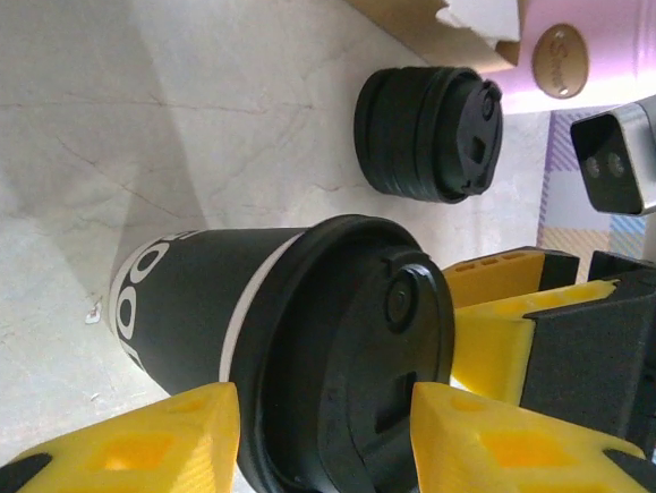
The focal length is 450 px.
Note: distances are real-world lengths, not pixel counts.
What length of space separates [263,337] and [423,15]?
0.818 feet

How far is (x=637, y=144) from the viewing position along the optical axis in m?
0.16

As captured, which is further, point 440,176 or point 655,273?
point 440,176

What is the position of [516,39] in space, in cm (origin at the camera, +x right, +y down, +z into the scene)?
(14.8, -16.3, 34.6)

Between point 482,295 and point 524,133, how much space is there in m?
0.41

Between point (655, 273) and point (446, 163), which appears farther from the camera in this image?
point (446, 163)

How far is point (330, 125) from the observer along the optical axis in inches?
10.84

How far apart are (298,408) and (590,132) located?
0.17m

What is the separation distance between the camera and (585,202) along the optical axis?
2.181 feet

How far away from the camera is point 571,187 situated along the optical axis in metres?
0.68

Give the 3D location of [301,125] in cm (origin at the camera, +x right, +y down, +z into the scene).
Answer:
(-1.5, -7.0, 25.7)

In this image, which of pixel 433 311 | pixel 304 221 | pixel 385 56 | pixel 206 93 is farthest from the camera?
pixel 385 56

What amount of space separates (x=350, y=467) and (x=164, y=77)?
17.0cm

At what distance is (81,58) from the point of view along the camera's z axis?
16.4 cm

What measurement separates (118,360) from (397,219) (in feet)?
0.73

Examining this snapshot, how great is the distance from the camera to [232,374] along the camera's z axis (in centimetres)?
10.8

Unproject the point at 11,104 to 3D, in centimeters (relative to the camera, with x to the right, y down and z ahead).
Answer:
(-11.0, -4.9, 15.0)

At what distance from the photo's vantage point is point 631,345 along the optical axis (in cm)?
13.5

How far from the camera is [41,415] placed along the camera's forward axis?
16.8cm

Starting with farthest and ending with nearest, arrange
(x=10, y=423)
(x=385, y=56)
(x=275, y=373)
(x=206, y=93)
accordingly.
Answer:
(x=385, y=56) > (x=206, y=93) > (x=10, y=423) > (x=275, y=373)

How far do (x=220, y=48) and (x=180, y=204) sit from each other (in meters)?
0.08

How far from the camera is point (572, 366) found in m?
0.14

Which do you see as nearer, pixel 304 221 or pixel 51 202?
pixel 51 202
